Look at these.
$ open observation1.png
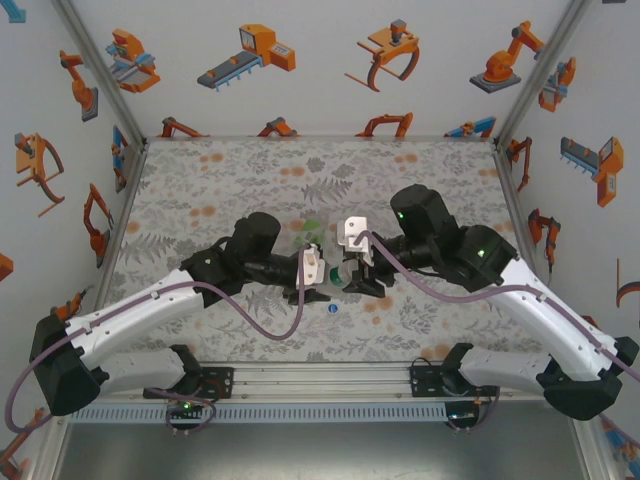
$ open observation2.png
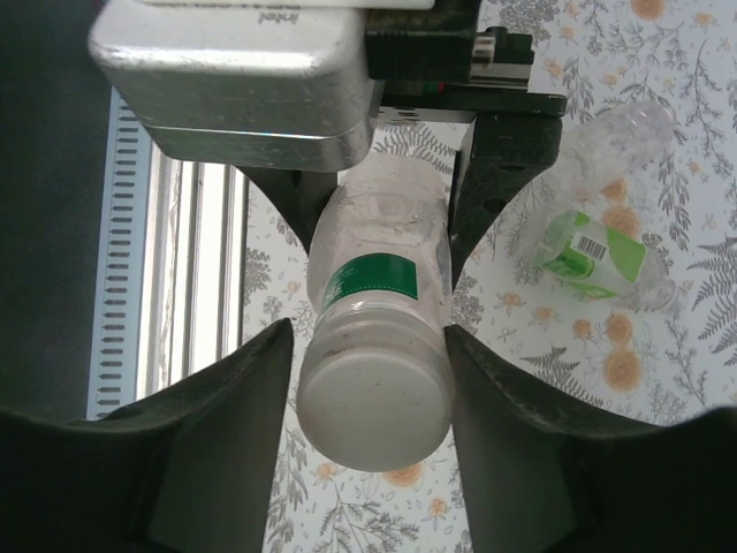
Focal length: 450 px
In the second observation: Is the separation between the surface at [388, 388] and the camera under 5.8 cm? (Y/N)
N
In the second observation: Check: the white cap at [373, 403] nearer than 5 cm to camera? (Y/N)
N
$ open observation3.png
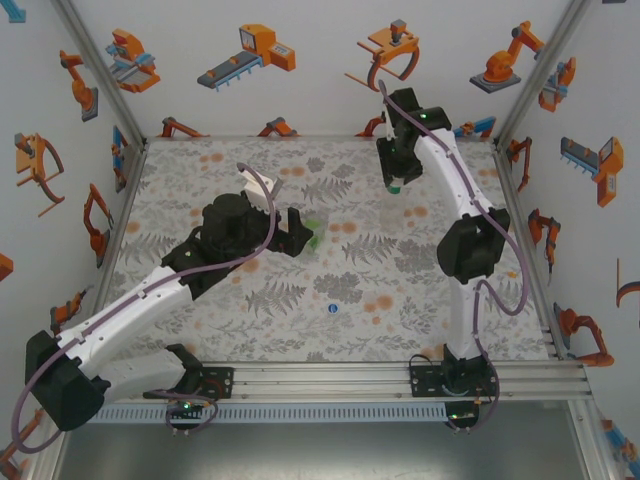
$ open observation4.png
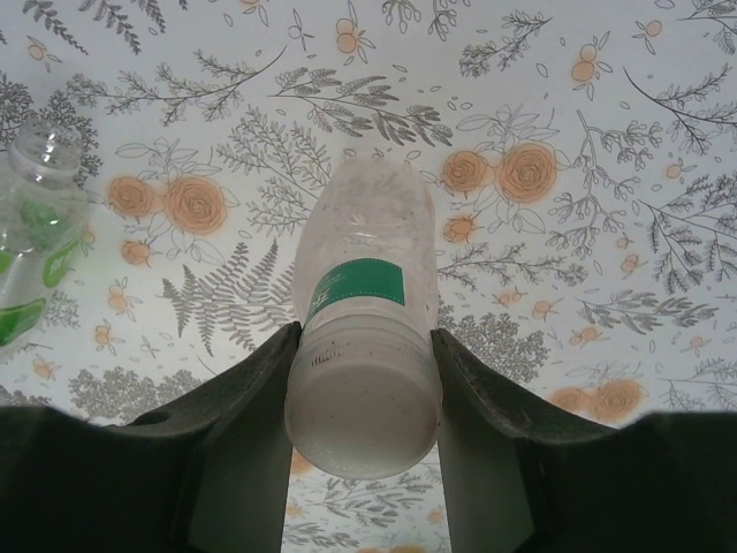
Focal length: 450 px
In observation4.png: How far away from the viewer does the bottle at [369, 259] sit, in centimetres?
15.2
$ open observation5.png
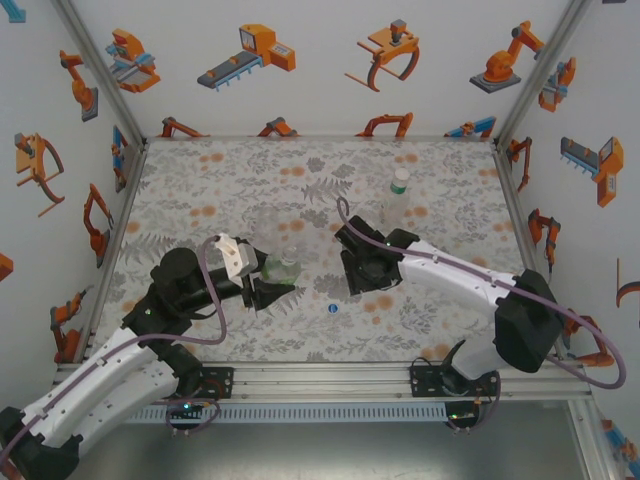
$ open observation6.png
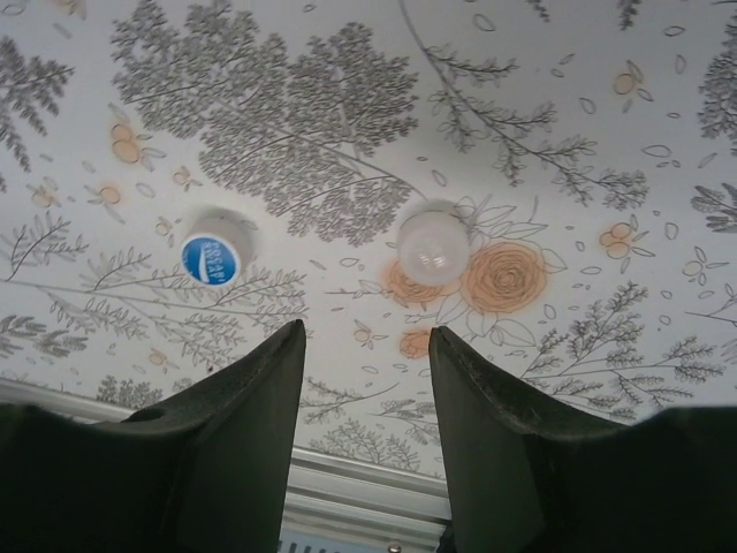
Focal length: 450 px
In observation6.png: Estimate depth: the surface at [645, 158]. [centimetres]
18.4
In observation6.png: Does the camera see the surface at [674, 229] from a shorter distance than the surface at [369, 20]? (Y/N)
N
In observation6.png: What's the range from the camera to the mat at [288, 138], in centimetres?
18.8
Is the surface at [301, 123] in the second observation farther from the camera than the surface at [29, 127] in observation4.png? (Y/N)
N
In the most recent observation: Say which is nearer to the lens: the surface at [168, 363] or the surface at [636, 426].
surface at [636, 426]
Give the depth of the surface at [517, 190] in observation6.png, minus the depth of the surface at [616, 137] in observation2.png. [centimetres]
-28.3
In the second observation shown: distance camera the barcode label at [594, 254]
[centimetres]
39.9
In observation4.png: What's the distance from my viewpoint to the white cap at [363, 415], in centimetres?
11.0
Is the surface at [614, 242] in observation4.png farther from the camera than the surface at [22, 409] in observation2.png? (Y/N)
N
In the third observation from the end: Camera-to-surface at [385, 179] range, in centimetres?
28.5
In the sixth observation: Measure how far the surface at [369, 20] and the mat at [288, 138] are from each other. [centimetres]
5.5
